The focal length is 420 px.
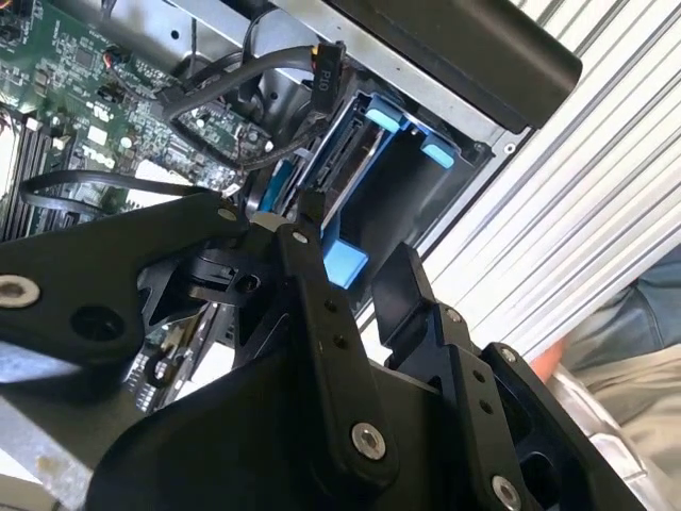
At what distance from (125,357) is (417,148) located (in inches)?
10.47

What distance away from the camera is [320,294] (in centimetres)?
9.1

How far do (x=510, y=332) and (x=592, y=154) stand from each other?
0.681 ft

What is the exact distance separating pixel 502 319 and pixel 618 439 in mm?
279

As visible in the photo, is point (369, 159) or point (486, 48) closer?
point (486, 48)

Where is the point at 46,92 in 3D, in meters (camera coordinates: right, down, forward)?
(-0.224, -0.125, 0.319)

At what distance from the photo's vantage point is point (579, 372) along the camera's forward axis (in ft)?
2.230

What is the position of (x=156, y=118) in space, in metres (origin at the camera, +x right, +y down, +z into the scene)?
(-0.144, -0.107, 0.329)

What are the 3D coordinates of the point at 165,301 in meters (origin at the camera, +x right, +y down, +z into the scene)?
(-0.040, 0.011, 0.097)

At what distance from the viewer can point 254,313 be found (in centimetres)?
11.0

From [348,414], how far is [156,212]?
6.1 centimetres

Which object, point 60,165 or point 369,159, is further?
point 60,165

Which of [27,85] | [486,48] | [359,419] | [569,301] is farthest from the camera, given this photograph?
[569,301]

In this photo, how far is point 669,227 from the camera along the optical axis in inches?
15.50

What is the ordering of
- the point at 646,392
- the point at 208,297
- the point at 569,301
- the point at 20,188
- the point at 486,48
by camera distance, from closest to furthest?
the point at 208,297 → the point at 486,48 → the point at 20,188 → the point at 569,301 → the point at 646,392

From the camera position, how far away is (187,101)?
0.525ft

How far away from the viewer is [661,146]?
35.2 centimetres

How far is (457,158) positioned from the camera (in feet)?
0.682

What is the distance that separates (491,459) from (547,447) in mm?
30

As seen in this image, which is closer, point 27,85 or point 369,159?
point 369,159

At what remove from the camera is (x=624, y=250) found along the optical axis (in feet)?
1.341

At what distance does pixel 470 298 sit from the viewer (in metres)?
0.445

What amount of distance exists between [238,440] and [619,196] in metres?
0.421
